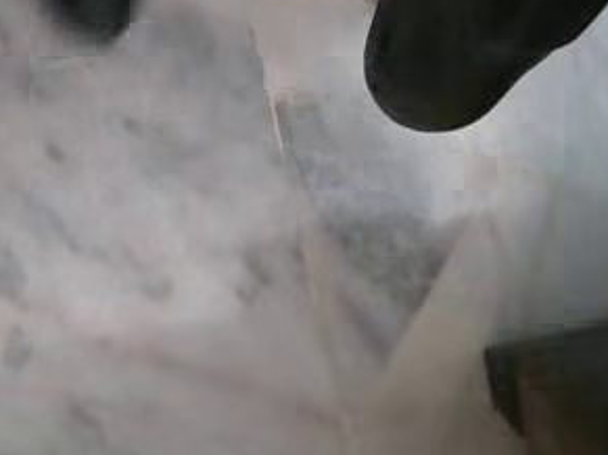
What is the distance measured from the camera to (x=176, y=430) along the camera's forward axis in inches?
25.26

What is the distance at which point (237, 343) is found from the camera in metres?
0.650

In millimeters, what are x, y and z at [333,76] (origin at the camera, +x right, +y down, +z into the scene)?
(22, -118, 654)

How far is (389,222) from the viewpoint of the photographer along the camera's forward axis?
676 mm

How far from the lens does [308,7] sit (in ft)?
2.111

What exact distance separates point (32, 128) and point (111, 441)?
9.62 inches

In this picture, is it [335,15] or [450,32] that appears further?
[335,15]

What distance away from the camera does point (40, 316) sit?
23.88 inches

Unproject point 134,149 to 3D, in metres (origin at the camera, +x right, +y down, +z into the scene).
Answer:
(-0.128, -0.059, 0.616)

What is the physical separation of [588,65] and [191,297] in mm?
375

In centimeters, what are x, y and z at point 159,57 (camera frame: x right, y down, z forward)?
(-10.9, -12.9, 61.5)

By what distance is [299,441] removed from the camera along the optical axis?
0.669 m

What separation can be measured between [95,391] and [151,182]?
163 mm

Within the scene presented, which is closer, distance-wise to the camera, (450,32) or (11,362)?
(450,32)

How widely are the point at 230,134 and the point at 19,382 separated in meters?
0.246

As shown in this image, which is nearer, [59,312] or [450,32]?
[450,32]

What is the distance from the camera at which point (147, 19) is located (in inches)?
24.03

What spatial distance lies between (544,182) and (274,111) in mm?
231

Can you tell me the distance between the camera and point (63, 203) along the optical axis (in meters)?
0.604

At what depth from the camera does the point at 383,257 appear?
2.221ft

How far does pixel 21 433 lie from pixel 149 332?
120 mm
